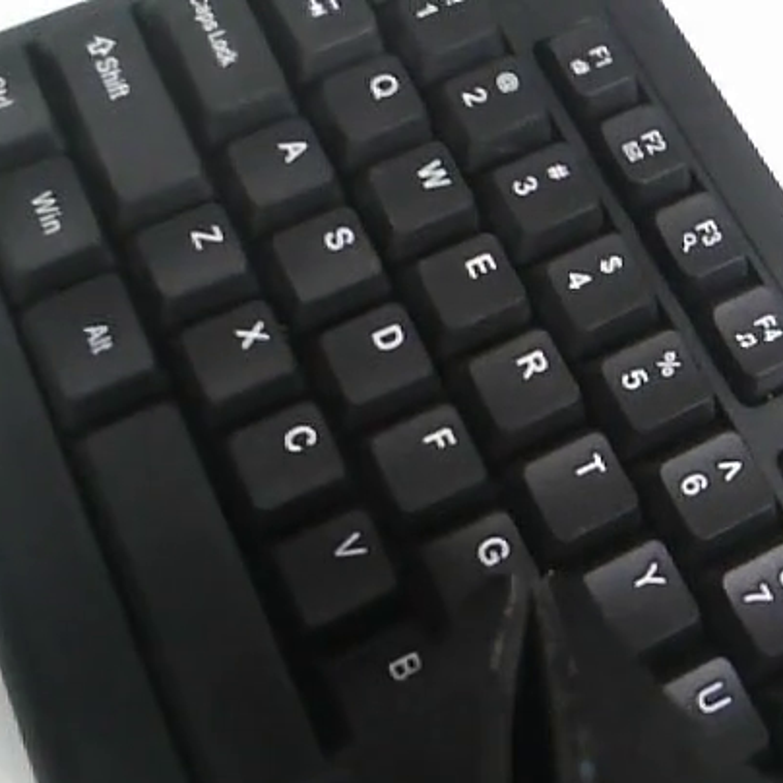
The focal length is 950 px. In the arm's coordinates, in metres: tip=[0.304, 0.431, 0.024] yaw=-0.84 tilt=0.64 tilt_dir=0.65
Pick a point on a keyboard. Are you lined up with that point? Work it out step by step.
Keyboard: pixel (382, 349)
Going straight down, the gripper lands at: (517, 697)
Offset right in the picture ≈ -0.022 m
Offset up in the picture ≈ 0.052 m
Picture right, in the arm's axes = (cos(yaw), sin(yaw)) = (cos(-0.84), sin(-0.84)) = (0.667, -0.745)
Picture up, in the arm's axes = (-sin(yaw), cos(yaw)) = (0.745, 0.667)
Move = offset right × picture right + offset up × picture up = -0.022 × (0.667, -0.745) + 0.052 × (0.745, 0.667) = (0.024, 0.051) m
New position = tip + move = (0.304, 0.431) + (0.024, 0.051) = (0.328, 0.482) m
Length of the move = √(0.024² + 0.051²) = 0.056 m
Lined up (within 0.02 m)? 0.056 ≥ 0.02, so no
